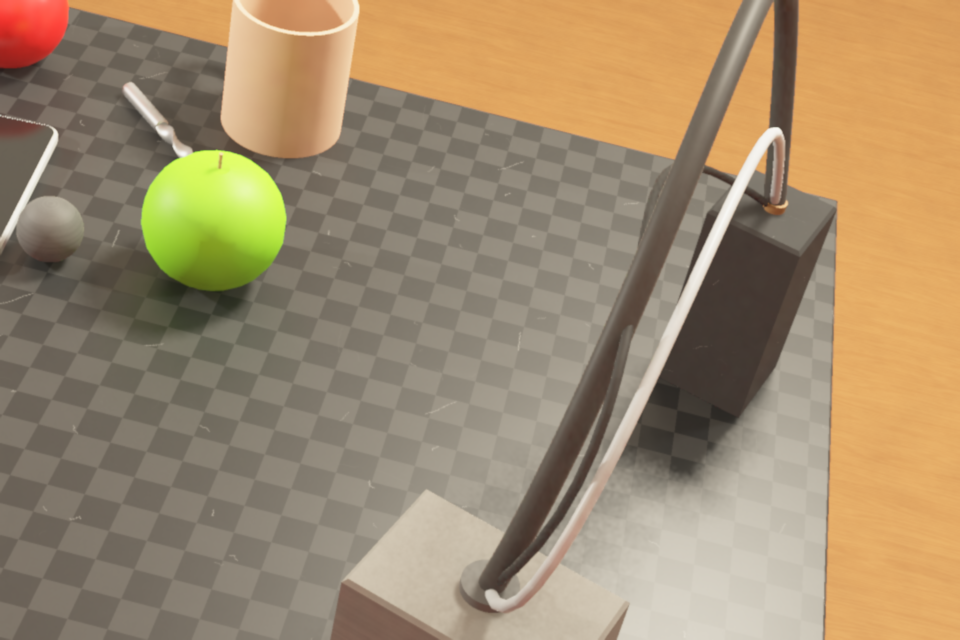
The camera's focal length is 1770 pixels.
> Given the ball at (50,229) and the spot at (522,76), return the one closer to the camera.
The ball at (50,229)
> Where along the depth axis is the spot at (715,395), counting from the camera? I need it in centimetres.
103 centimetres
> What distance is the spot at (193,28) from the camera at? I need it in centimetres.
244 centimetres
> Is the camera more than 300 centimetres away from the spot at (925,600)? (yes/no)
No
> between the spot at (743,250) and the spot at (849,53) which is further from camera
The spot at (849,53)
> How far apart are the ball at (50,229) and the spot at (849,53) in real space, point to point? I need it in centimetres.
193 centimetres
